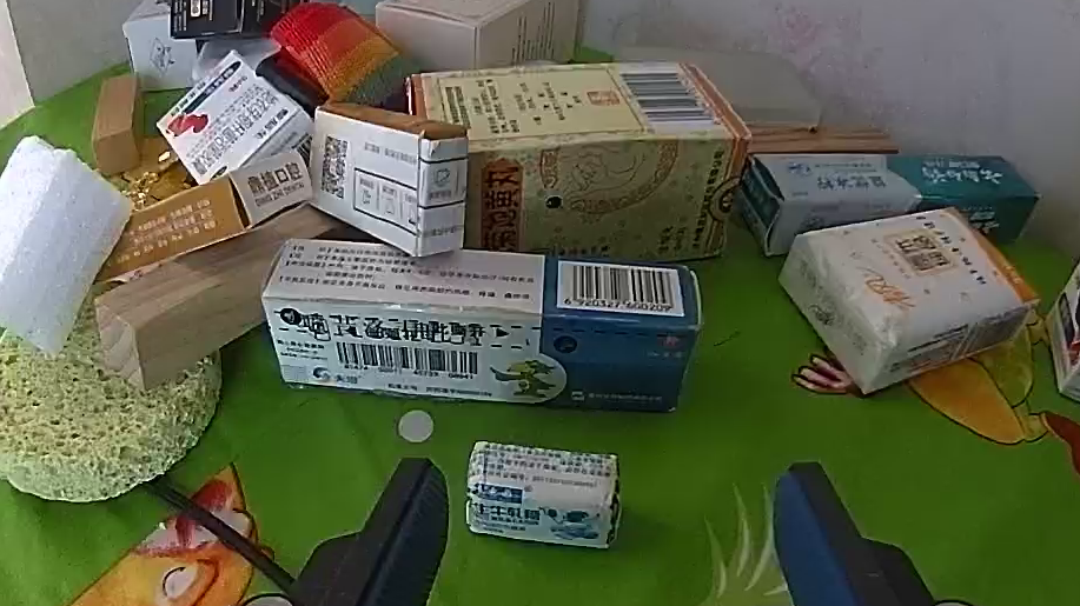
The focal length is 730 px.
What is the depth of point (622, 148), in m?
0.210
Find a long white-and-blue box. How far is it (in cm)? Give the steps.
Pixel: (482, 326)
Opposite edges: (264, 312), (696, 340)
Apparent size = sqrt((696 - 264)**2 + (340 - 312)**2) = 433 px
True size ~ 10.9 cm
Distance = focal length * true size / apparent size = 730 * 10.9 / 433 = 18.4 cm
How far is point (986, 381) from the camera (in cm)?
21.9
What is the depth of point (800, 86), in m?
0.307
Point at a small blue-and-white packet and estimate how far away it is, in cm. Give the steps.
Pixel: (544, 494)
Opposite edges: (466, 487), (619, 504)
Apparent size = sqrt((619 - 466)**2 + (504 - 487)**2) = 154 px
True size ~ 3.4 cm
Distance = focal length * true size / apparent size = 730 * 3.4 / 154 = 16.1 cm
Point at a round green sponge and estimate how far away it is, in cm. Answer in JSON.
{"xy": [91, 418], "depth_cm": 14.7}
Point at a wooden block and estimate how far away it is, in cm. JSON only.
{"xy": [197, 312], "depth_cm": 16.3}
